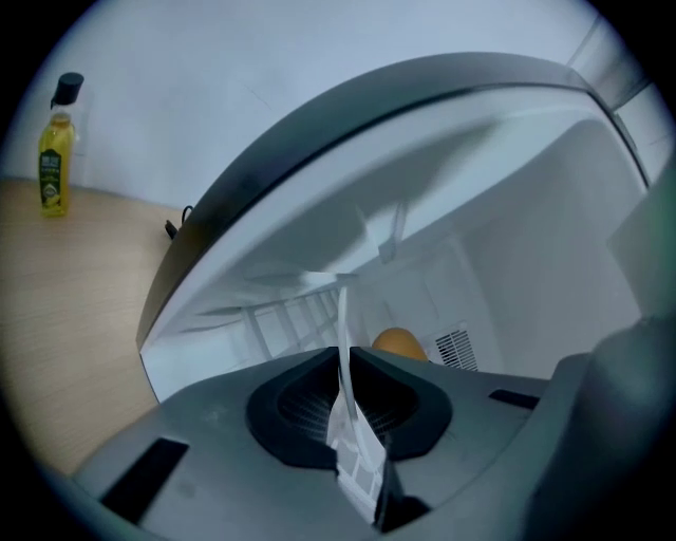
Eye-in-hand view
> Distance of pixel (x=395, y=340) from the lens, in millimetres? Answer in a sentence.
Pixel (x=395, y=340) lies at roughly 137 millimetres from the camera.
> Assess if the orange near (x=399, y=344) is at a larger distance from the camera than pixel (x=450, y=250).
Nope.
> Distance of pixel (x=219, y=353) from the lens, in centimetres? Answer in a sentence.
Pixel (x=219, y=353) is at a depth of 19.0 centimetres.
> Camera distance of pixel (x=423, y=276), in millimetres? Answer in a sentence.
Measured from the camera, pixel (x=423, y=276) is 196 millimetres away.
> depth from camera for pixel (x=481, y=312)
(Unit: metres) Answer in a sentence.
Seen from the camera, pixel (x=481, y=312) lies at a depth of 0.170 metres.
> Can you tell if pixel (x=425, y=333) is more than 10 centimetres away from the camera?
Yep.
